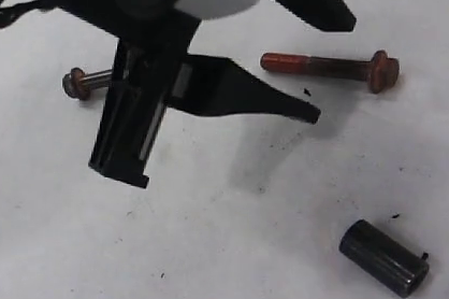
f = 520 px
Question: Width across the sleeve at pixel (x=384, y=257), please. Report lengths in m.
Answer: 0.017 m

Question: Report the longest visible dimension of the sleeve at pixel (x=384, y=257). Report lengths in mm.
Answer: 36 mm

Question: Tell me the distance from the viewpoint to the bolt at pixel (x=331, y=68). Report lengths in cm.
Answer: 26.1 cm

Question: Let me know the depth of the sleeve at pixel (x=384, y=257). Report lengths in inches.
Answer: 8.5 in

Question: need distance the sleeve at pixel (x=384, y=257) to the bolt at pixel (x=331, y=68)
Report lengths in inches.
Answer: 4.0 in

